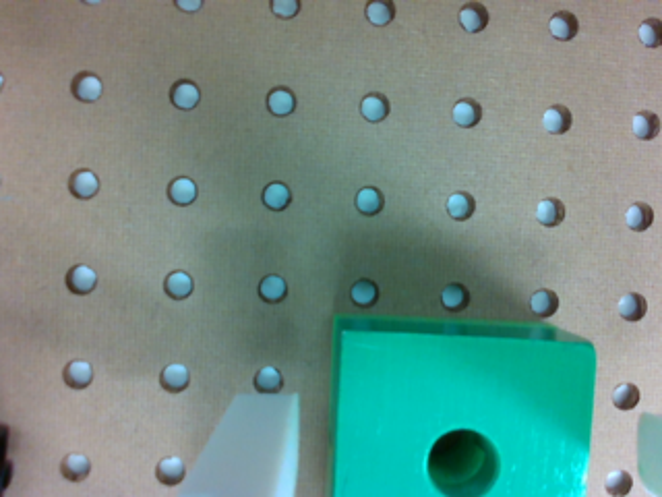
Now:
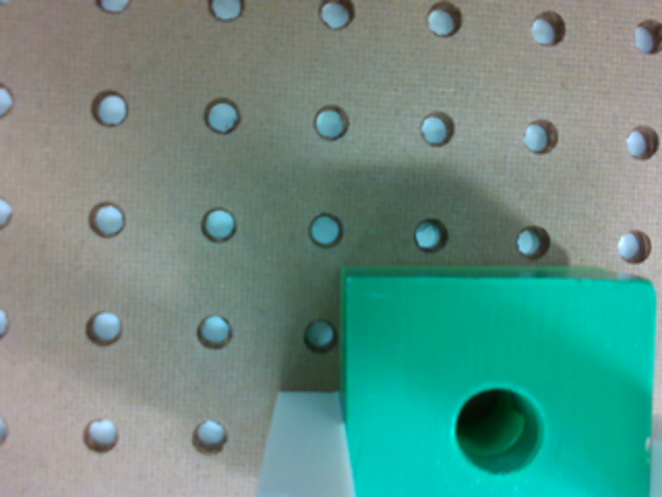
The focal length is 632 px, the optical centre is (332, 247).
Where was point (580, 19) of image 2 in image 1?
[584, 111]
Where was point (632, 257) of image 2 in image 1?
[630, 316]
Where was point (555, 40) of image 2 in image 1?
[563, 129]
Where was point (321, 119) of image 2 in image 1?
[361, 197]
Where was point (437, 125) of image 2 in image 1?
[461, 201]
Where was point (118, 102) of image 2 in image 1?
[190, 185]
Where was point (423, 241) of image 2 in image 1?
[448, 301]
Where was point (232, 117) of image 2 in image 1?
[285, 196]
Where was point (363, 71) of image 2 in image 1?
[396, 157]
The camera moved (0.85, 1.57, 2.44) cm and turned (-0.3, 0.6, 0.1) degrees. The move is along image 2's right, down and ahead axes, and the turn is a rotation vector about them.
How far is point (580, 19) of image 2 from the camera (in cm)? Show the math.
Same point in image 1: (584, 111)
Lens distortion: small
With the camera's turn undone = (584, 111) rotated by (0.3, -0.6, -0.1) degrees = (576, 108)
Shift in y = 108 - 19 = 89 px
Pixels from centre = 108 - 247 = -139 px
Depth = (focal length * move down - pixels from centre * move ahead) / shift = (632 * 1.57 - (-139) * 2.44) / 89 = (992.24 - (-339.16)) / 89 = 1331.4 / 89 = 15.0 cm
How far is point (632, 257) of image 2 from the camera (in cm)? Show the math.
Same point in image 1: (630, 316)
Lens distortion: small
With the camera's turn undone = (630, 316) rotated by (0.3, -0.6, -0.1) degrees = (622, 312)
Shift in y = 312 - 257 = 55 px
Pixels from centre = 312 - 247 = 65 px
Depth = (focal length * move down - pixels from centre * move ahead) / shift = (632 * 1.57 - 65 * 2.44) / 55 = (992.24 - 158.6) / 55 = 833.64 / 55 = 15.2 cm
